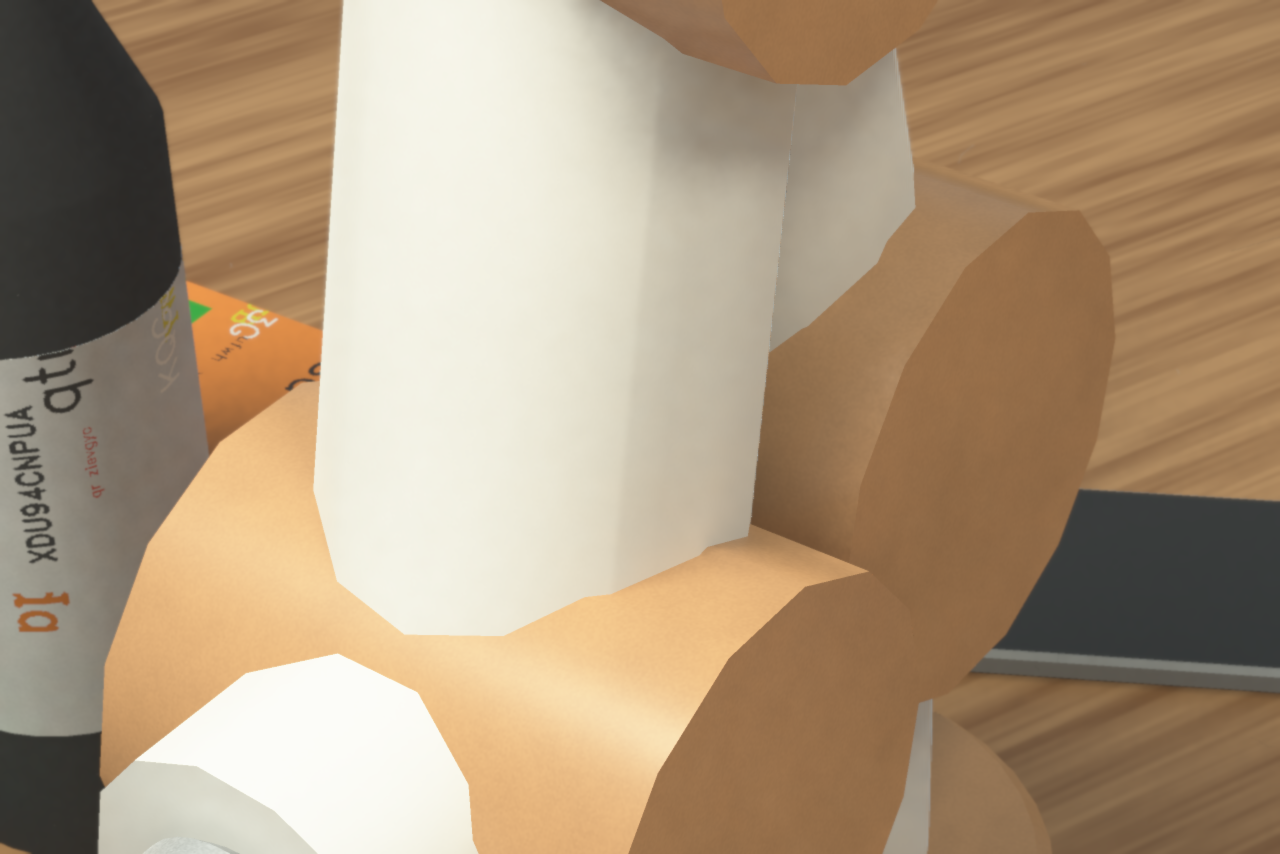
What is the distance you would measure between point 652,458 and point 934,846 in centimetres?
22.2

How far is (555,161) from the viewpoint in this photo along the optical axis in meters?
0.54

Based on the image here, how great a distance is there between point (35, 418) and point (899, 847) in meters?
0.22

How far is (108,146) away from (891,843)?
23.0cm

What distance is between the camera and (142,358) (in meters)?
0.74

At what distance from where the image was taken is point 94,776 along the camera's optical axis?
31.38 inches

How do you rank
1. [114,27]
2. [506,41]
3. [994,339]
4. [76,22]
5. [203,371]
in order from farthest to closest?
[114,27] > [203,371] > [76,22] > [994,339] > [506,41]

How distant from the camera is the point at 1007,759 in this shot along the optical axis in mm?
832

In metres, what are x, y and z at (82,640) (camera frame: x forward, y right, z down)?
(0.773, -0.132, 0.051)

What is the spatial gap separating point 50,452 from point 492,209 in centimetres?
22.7

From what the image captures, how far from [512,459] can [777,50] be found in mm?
85

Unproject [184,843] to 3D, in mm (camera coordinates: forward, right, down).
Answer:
(563, -79, 72)

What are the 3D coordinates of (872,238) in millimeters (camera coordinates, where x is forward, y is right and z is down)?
(615, 44, -36)

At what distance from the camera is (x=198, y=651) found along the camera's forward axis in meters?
0.59

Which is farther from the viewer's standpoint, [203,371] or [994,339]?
[203,371]

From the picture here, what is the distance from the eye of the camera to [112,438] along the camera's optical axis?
0.75 meters

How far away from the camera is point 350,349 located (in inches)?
22.49

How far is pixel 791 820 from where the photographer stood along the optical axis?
59.6 cm

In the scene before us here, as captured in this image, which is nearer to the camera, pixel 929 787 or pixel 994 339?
pixel 994 339

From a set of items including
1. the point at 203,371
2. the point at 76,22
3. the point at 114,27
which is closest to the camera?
the point at 76,22

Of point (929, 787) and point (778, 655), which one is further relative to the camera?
point (929, 787)

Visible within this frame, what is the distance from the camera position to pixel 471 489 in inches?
22.12

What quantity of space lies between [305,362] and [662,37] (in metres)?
0.35
